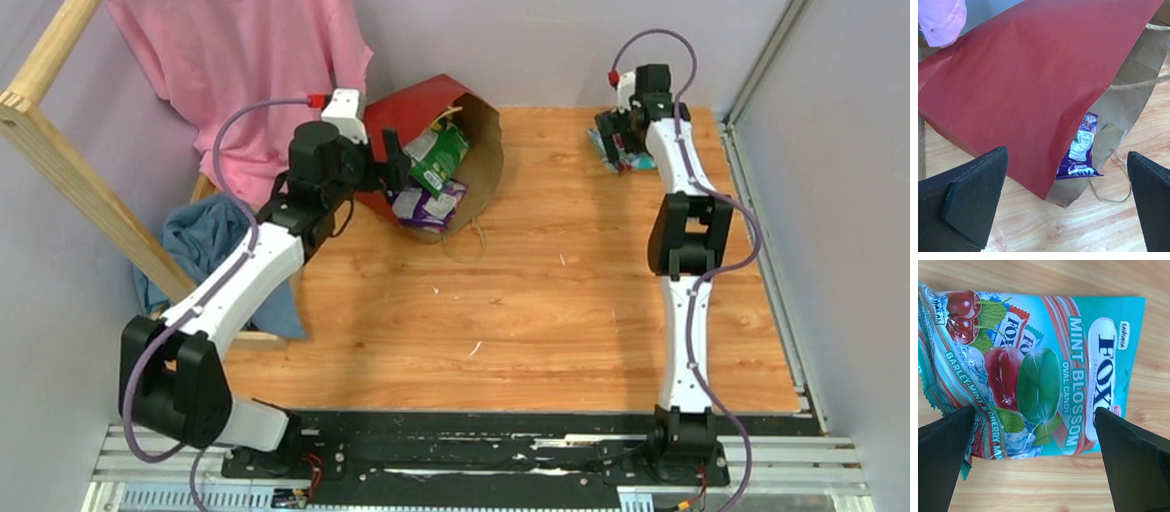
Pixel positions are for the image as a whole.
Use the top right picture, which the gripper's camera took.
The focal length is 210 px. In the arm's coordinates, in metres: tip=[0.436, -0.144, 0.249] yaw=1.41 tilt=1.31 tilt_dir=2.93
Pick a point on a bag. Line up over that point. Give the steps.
Bag: pixel (1028, 79)
Spot straight below the gripper: (1061, 163)
Error right in the image ≈ -0.037 m
Error up in the image ≈ 0.090 m
Image right, in the arm's axes = (cos(yaw), sin(yaw)) = (cos(1.41), sin(1.41)) = (0.160, 0.987)
Image up, in the arm's axes = (-sin(yaw), cos(yaw)) = (-0.987, 0.160)
Move = error right · image right + error up · image up = -0.037 · (0.160, 0.987) + 0.090 · (-0.987, 0.160) = (-0.095, -0.022) m
Target = tip + move = (0.436, -0.144) + (-0.095, -0.022) = (0.341, -0.166) m
Length of the move = √((-0.095)² + (-0.022)²) = 0.098 m
Lined up before moving (within 0.02 m)? 0.098 ≥ 0.02, so no
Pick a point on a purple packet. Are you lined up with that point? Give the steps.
Purple packet: pixel (1081, 144)
Spot straight below the gripper: (1061, 163)
Error right in the image ≈ 0.060 m
Error up in the image ≈ 0.082 m
Image right, in the arm's axes = (cos(yaw), sin(yaw)) = (cos(1.41), sin(1.41)) = (0.160, 0.987)
Image up, in the arm's axes = (-sin(yaw), cos(yaw)) = (-0.987, 0.160)
Move = error right · image right + error up · image up = 0.060 · (0.160, 0.987) + 0.082 · (-0.987, 0.160) = (-0.071, 0.072) m
Target = tip + move = (0.436, -0.144) + (-0.071, 0.072) = (0.365, -0.072) m
Length of the move = √((-0.071)² + 0.072²) = 0.101 m
Lined up (within 0.02 m)? 0.101 ≥ 0.02, so no
